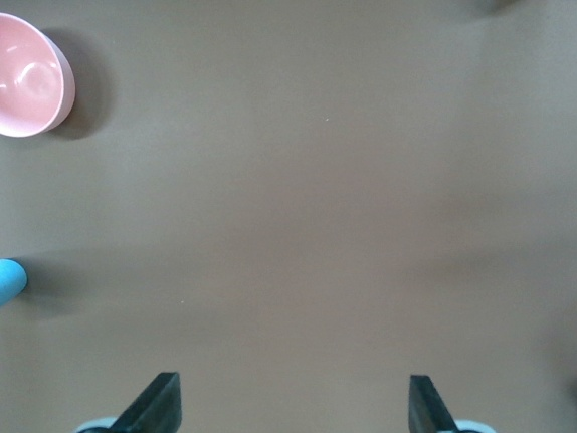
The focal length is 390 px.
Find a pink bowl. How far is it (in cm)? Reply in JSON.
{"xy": [36, 77], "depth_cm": 50.0}
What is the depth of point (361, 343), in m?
0.576
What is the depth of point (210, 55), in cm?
48.9
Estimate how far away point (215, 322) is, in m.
0.579
